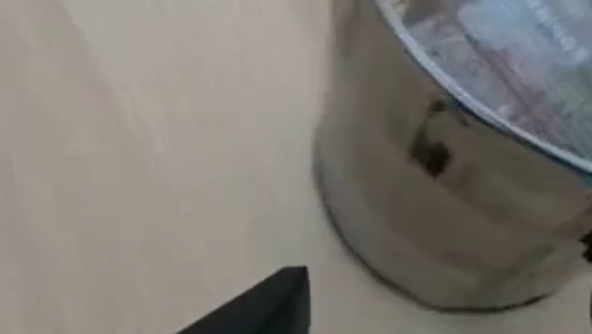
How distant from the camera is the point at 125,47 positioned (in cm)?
16.8

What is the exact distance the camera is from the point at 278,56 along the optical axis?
0.543 ft

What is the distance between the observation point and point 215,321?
0.08 metres

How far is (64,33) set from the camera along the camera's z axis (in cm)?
17.0

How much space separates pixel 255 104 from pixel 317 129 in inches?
0.76

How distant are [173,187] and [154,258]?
0.69 inches

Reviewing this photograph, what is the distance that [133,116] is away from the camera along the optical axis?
0.16 m

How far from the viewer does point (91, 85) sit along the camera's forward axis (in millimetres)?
164

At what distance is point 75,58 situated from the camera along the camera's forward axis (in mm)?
167

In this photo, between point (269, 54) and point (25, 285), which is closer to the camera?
point (25, 285)

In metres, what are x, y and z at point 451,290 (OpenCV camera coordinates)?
(0.032, 0.025, 0.122)

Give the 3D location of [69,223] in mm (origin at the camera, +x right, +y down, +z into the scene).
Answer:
(-51, 13, 151)

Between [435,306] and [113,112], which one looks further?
[113,112]

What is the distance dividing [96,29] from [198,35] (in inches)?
1.01

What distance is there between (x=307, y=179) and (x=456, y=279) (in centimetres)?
5.0

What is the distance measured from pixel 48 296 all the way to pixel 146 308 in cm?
2.1

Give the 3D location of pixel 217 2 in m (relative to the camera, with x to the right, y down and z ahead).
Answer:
(-0.020, -0.044, 0.172)

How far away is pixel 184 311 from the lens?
142mm

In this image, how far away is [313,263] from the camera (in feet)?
0.47
